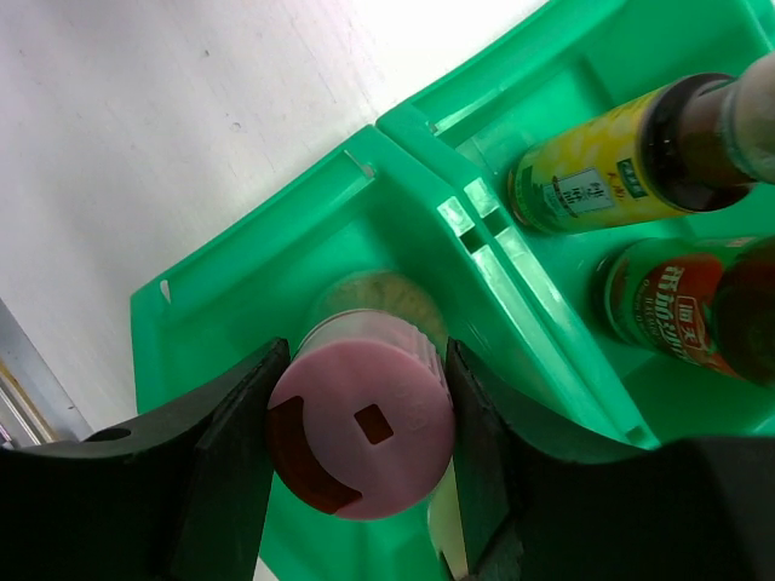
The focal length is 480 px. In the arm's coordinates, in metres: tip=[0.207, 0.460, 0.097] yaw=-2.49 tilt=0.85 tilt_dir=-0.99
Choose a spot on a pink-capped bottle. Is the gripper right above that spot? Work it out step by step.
Pink-capped bottle: at (361, 430)
Spot straight below the gripper: (367, 350)
Error right in the picture ≈ -0.003 m
Error up in the picture ≈ -0.013 m
Picture right, in the arm's axes = (cos(yaw), sin(yaw)) = (cos(-2.49), sin(-2.49)) = (-0.795, -0.606)
Picture up, in the arm's axes = (-sin(yaw), cos(yaw)) = (0.606, -0.795)
Move = error right × picture right + error up × picture up = -0.003 × (-0.795, -0.606) + (-0.013) × (0.606, -0.795) = (-0.005, 0.012) m
Goal = tip + move = (0.207, 0.460) + (-0.005, 0.012) = (0.202, 0.472) m
Distance to move = √((-0.005)² + 0.012²) = 0.013 m
Lined up (within 0.02 m)? 0.013 < 0.02, so yes
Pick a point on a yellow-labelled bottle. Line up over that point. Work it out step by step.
Yellow-labelled bottle: at (581, 188)
Spot straight below the gripper: (367, 350)
Error right in the picture ≈ 0.073 m
Error up in the picture ≈ 0.054 m
Picture right, in the arm's axes = (cos(yaw), sin(yaw)) = (cos(-2.49), sin(-2.49)) = (-0.795, -0.606)
Picture up, in the arm's axes = (-sin(yaw), cos(yaw)) = (0.606, -0.795)
Move = error right × picture right + error up × picture up = 0.073 × (-0.795, -0.606) + 0.054 × (0.606, -0.795) = (-0.025, -0.087) m
Goal = tip + move = (0.207, 0.460) + (-0.025, -0.087) = (0.182, 0.373) m
Distance to move = √((-0.025)² + (-0.087)²) = 0.091 m
Already lined up (within 0.02 m)? 0.091 ≥ 0.02, so no
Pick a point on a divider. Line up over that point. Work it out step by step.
Divider: at (524, 291)
Spot straight below the gripper: (367, 350)
Error right in the picture ≈ 0.050 m
Error up in the picture ≈ 0.019 m
Picture right, in the arm's axes = (cos(yaw), sin(yaw)) = (cos(-2.49), sin(-2.49)) = (-0.795, -0.606)
Picture up, in the arm's axes = (-sin(yaw), cos(yaw)) = (0.606, -0.795)
Move = error right × picture right + error up × picture up = 0.050 × (-0.795, -0.606) + 0.019 × (0.606, -0.795) = (-0.028, -0.045) m
Goal = tip + move = (0.207, 0.460) + (-0.028, -0.045) = (0.179, 0.415) m
Distance to move = √((-0.028)² + (-0.045)²) = 0.053 m
Already lined up (within 0.02 m)? 0.053 ≥ 0.02, so no
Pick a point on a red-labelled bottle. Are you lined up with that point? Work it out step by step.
Red-labelled bottle: at (673, 309)
Spot straight below the gripper: (367, 350)
Error right in the picture ≈ 0.113 m
Error up in the picture ≈ 0.012 m
Picture right, in the arm's axes = (cos(yaw), sin(yaw)) = (cos(-2.49), sin(-2.49)) = (-0.795, -0.606)
Picture up, in the arm's axes = (-sin(yaw), cos(yaw)) = (0.606, -0.795)
Move = error right × picture right + error up × picture up = 0.113 × (-0.795, -0.606) + 0.012 × (0.606, -0.795) = (-0.083, -0.078) m
Goal = tip + move = (0.207, 0.460) + (-0.083, -0.078) = (0.124, 0.382) m
Distance to move = √((-0.083)² + (-0.078)²) = 0.114 m
Lined up (within 0.02 m)? 0.114 ≥ 0.02, so no
